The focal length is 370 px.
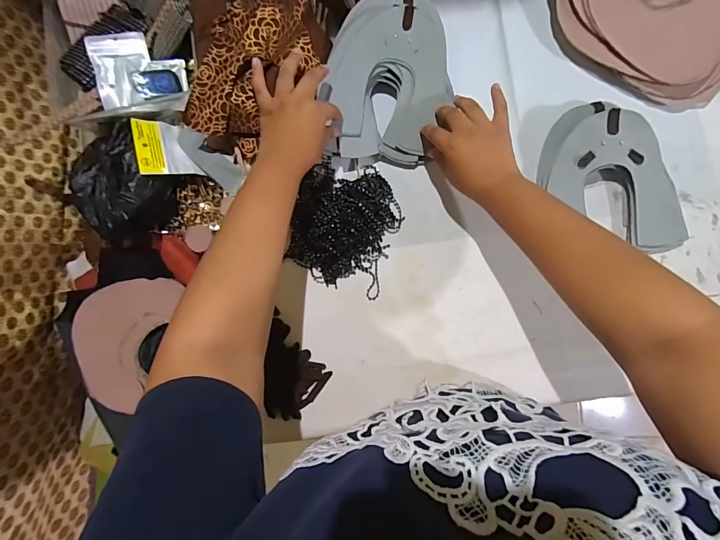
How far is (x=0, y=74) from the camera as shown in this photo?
17.79 inches

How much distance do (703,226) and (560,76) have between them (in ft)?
0.846

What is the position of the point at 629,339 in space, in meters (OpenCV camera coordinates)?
(0.203, 0.052, 0.277)

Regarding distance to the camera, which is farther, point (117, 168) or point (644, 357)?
point (117, 168)

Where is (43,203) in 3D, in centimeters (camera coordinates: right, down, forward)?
(-43.1, -9.1, 50.2)

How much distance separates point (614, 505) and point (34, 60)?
0.757 metres

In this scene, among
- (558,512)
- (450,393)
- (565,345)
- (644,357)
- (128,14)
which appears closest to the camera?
(558,512)

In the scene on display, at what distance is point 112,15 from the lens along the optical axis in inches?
19.54

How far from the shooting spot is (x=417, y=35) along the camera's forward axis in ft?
1.512

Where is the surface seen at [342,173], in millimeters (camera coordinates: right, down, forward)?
(-24, -131, 501)

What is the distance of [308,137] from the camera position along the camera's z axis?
1.296 ft

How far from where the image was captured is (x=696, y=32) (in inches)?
17.06

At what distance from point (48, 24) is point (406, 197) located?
535 mm

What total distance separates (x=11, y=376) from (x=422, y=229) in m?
0.530

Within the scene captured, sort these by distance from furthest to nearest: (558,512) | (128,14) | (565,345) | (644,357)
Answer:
(128,14) > (565,345) > (644,357) > (558,512)

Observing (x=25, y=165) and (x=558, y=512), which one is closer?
(x=558, y=512)

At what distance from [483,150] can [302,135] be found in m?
0.195

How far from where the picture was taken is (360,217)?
46.8 centimetres

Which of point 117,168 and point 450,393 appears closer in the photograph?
point 450,393

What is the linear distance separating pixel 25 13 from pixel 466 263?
67.5cm

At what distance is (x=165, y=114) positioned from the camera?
490mm

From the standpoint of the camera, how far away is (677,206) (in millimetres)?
440

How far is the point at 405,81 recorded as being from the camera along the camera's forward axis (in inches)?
18.38
